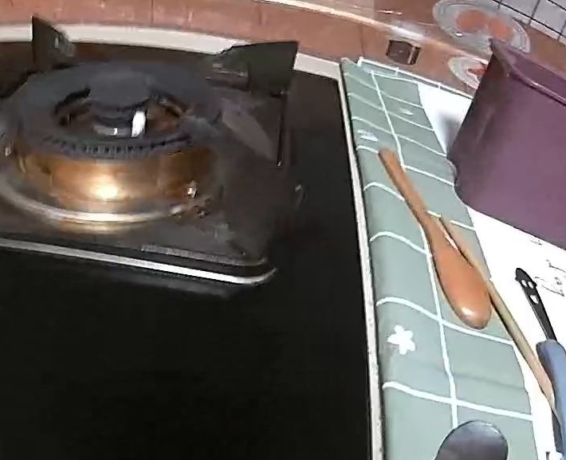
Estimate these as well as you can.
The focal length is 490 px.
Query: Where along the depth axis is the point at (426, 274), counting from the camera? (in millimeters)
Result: 258 millimeters.
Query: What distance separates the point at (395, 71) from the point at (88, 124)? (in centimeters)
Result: 36.3 centimeters.
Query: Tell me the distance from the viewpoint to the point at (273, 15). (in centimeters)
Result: 48.1 centimeters.
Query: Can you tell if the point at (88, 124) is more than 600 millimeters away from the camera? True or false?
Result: False.
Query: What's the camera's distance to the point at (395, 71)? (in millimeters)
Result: 509 millimeters.
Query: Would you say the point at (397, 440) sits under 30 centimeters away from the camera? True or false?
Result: True.
